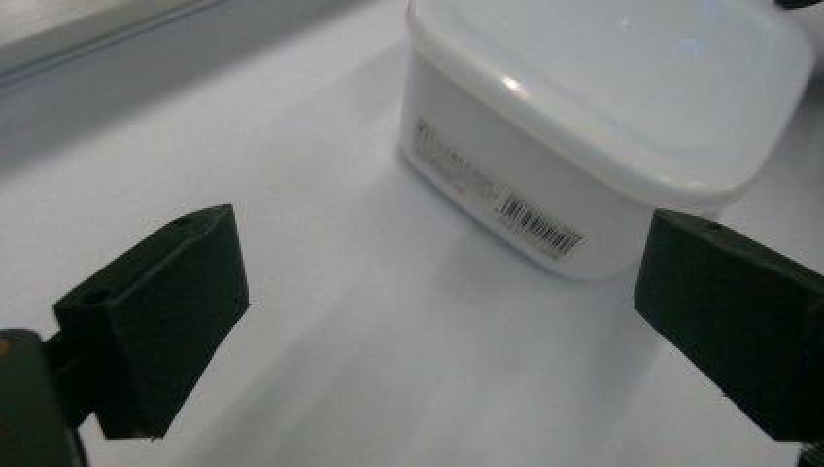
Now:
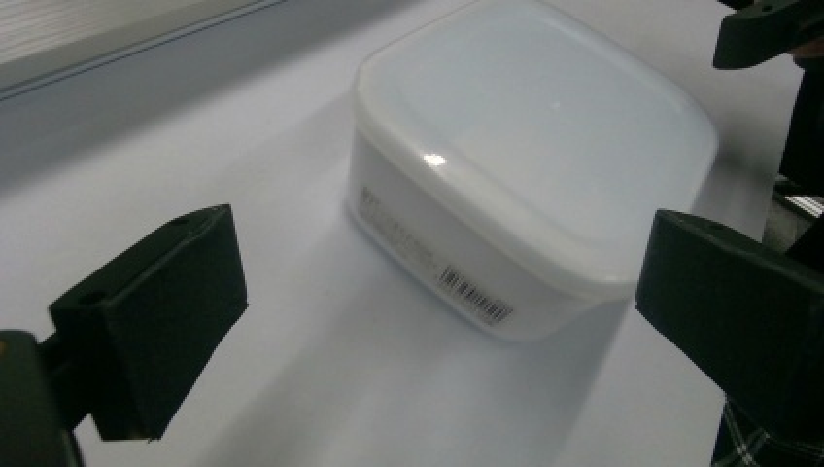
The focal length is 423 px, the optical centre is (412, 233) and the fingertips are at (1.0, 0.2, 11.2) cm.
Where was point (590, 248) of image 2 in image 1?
[676, 155]
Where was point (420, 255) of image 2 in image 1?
[480, 187]
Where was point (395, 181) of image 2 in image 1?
[457, 106]
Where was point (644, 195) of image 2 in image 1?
[732, 107]
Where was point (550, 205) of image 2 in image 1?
[629, 116]
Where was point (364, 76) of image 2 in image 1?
[420, 1]
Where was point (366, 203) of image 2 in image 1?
[421, 137]
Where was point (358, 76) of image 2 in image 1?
[413, 2]
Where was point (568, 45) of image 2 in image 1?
out of view
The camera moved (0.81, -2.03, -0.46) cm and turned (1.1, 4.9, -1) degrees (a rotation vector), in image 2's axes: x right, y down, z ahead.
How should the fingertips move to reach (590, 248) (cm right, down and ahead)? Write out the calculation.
In image 1: (676, 155)
Lens distortion: small
Corrected for the turn = (676, 155) rotated by (-1.1, -4.9, 1) degrees = (629, 171)
Shift in y = 171 − 248 = -77 px
Pixels from centre = 171 − 233 = -62 px
Depth = (focal length × move down − pixels from centre × move ahead) / shift = (423 × (-2.03) − (-62) × (-0.46)) / (-77) = (-858.69 − 28.52) / (-77) = -887.21 / (-77) = 11.5 cm
Right of the camera = (x − centre x) × depth / focal length = (590 − 412) × 11.5 / 423 = 4.8 cm
Down from the camera = (y − centre y) × depth / focal length = (248 − 233) × 11.5 / 423 = 0.4 cm
Offset = (right, down, depth) − fingertips = (4.8, 0.4, 11.5) − (1.0, 0.2, 11.2) = (3.8, 0.2, 0.3) cm
Between the fingers? maybe
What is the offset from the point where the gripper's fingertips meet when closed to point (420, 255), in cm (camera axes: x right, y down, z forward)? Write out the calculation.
In image 1: (480, 187)
Lens distortion: small
Corrected for the turn = (480, 187) rotated by (-1.1, -4.9, 1) degrees = (444, 196)
Shift in y = 196 − 255 = -59 px
Pixels from centre = 196 − 233 = -37 px
Depth = (focal length × move down − pixels from centre × move ahead) / shift = (423 × (-2.03) − (-37) × (-0.46)) / (-59) = (-858.69 − 17.02) / (-59) = -875.71 / (-59) = 14.8 cm
Right of the camera = (x − centre x) × depth / focal length = (420 − 412) × 14.8 / 423 = 0.3 cm
Down from the camera = (y − centre y) × depth / focal length = (255 − 233) × 14.8 / 423 = 0.8 cm
Offset = (right, down, depth) − fingertips = (0.3, 0.8, 14.8) − (1.0, 0.2, 11.2) = (-0.7, 0.6, 3.6) cm
Between the fingers? no
